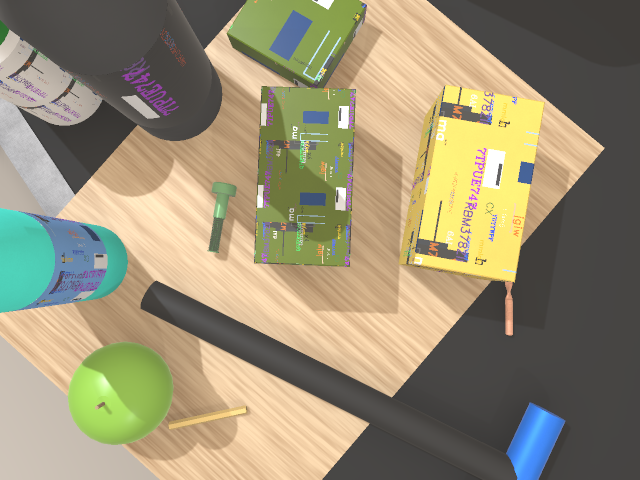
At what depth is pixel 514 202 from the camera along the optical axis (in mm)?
349

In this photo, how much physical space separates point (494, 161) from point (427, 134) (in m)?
0.063

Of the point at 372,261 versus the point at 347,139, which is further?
the point at 372,261

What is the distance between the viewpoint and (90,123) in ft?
1.433

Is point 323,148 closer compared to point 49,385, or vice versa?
point 323,148

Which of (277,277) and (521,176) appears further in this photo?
(277,277)

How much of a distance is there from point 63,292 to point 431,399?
27.8 cm

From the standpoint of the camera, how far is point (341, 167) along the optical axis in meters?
0.355

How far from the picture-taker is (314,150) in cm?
35.6

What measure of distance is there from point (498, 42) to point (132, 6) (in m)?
0.301

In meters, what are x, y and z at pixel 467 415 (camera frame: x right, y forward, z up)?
(0.115, 0.421, -0.137)

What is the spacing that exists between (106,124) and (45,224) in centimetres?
14.2

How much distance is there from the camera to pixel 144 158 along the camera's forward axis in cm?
43.5

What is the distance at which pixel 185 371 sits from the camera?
42.6 cm

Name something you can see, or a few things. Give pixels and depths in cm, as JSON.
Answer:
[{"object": "box", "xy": [298, 36], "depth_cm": 40.9}]

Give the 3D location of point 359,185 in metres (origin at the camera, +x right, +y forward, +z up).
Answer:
(0.032, 0.431, 0.044)

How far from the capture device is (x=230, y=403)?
1.391 feet

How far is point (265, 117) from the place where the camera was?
35.7 centimetres
